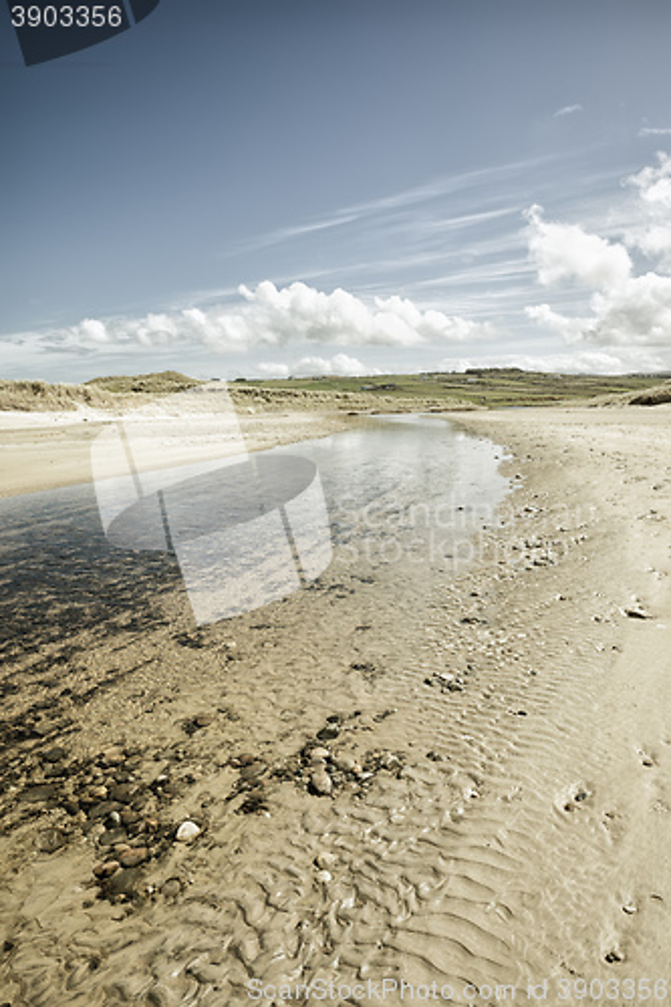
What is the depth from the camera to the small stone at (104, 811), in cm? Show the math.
Opposite edges: (89, 818), (120, 803)
Physical span across the line of sight ≈ 34.7 cm
Span in the image = √((120 - 89)² + (818 - 803)²) = 34 px
Focal length ≈ 480 px
Distance from the camera = focal length × physical span / span in the image = 480 × 34.7 / 34 = 489.9 cm
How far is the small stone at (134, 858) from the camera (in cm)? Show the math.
Opposite edges: (118, 857), (149, 855)
Physical span across the line of sight ≈ 27.4 cm
Span in the image = √((149 - 118)² + (857 - 855)²) = 31 px
Distance from the camera = focal length × physical span / span in the image = 480 × 27.4 / 31 = 424.3 cm
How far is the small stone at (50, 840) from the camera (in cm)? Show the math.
Opposite edges: (36, 840), (66, 840)
Physical span across the line of sight ≈ 27.9 cm
Span in the image = 66 - 36 = 30 px
Distance from the camera = focal length × physical span / span in the image = 480 × 27.9 / 30 = 446.4 cm
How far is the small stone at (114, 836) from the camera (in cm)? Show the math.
Opposite edges: (99, 839), (127, 833)
Physical span across the line of sight ≈ 26.7 cm
Span in the image = √((127 - 99)² + (839 - 833)²) = 29 px
Distance from the camera = focal length × physical span / span in the image = 480 × 26.7 / 29 = 441.9 cm
